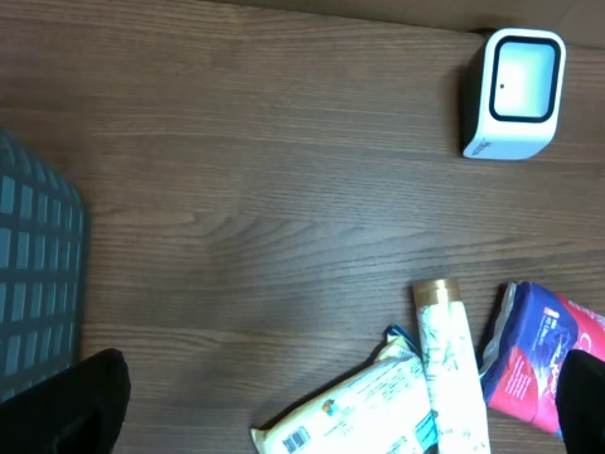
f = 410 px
Relative to the camera, the pouch at pixel (353, 410) sits at a depth of 39.3 centimeters.
The vector from point (167, 184) to the pouch at pixel (353, 410) has a length of 30.7 centimeters.
In camera coordinates, point (180, 194) has a depth of 46.1 centimeters.
